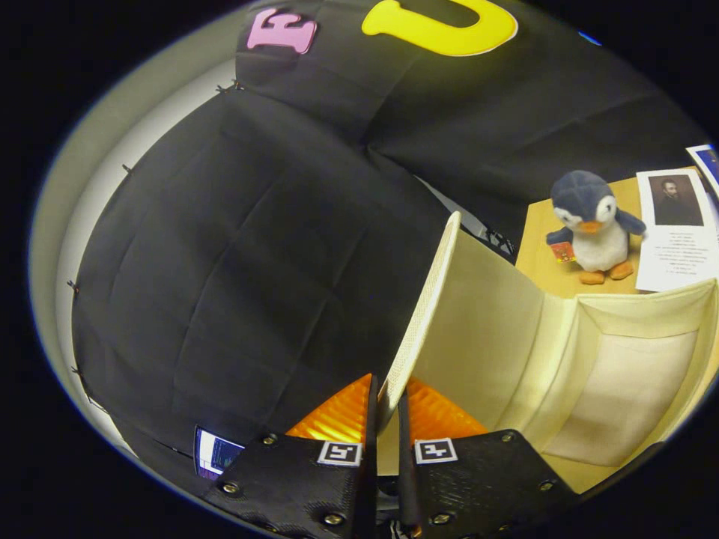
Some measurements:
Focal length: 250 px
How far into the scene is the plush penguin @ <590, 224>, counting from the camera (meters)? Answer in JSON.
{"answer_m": 0.22}

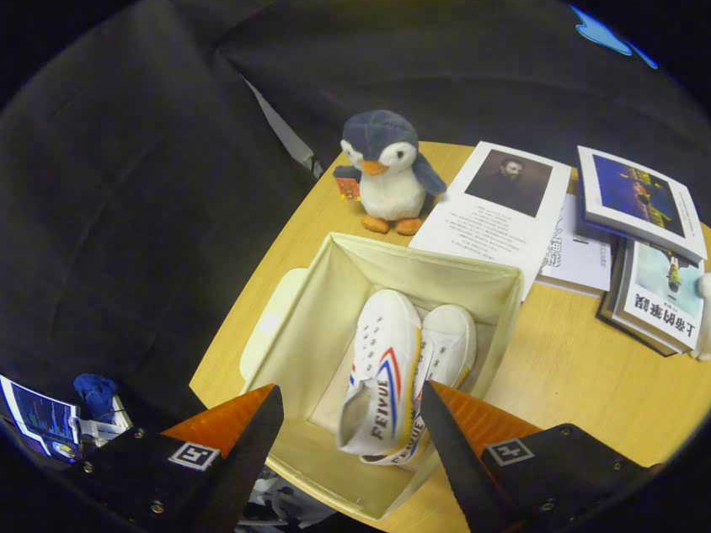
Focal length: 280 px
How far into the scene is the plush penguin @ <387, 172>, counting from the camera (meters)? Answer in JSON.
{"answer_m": 0.35}

